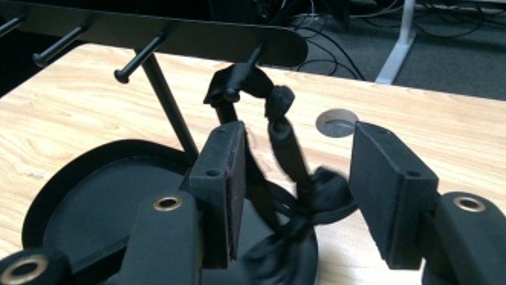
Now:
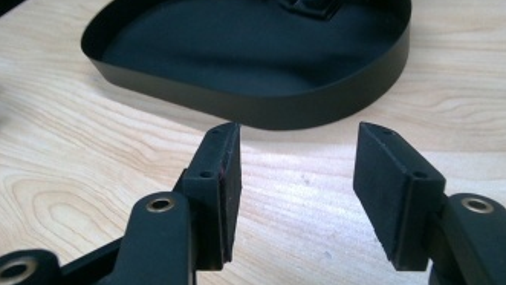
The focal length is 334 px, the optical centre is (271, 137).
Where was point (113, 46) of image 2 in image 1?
[57, 216]
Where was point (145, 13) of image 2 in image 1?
[93, 173]
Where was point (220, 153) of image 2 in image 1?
on the gripper
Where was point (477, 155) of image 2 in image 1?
out of view
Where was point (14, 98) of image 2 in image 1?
out of view
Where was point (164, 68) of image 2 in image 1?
hidden
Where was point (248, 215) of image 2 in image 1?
out of view
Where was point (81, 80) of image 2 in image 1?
hidden
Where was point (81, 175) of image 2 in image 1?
out of view
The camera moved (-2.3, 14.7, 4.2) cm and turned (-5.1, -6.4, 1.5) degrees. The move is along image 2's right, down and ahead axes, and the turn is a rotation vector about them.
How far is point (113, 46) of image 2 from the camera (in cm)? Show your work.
Same point in image 1: (57, 216)
Lens distortion: small
Without the rotation = (57, 216) rotated by (5.1, 6.4, -1.5) degrees = (111, 186)
Disparity in y = 186 - 46 = 140 px
Pixels from centre = 186 - 137 = 49 px
Depth = (focal length × move down - pixels from centre × move ahead) / disparity = (334 × 14.7 - 49 × 4.2) / 140 = (4909.8 - 205.8) / 140 = 4704 / 140 = 33.6 cm
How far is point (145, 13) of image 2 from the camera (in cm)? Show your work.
Same point in image 1: (93, 173)
Lens distortion: small
Without the rotation = (93, 173) rotated by (5.1, 6.4, -1.5) degrees = (140, 146)
Disparity in y = 146 - 13 = 133 px
Pixels from centre = 146 - 137 = 9 px
Depth = (focal length × move down - pixels from centre × move ahead) / disparity = (334 × 14.7 - 9 × 4.2) / 133 = (4909.8 - 37.8) / 133 = 4872 / 133 = 36.6 cm
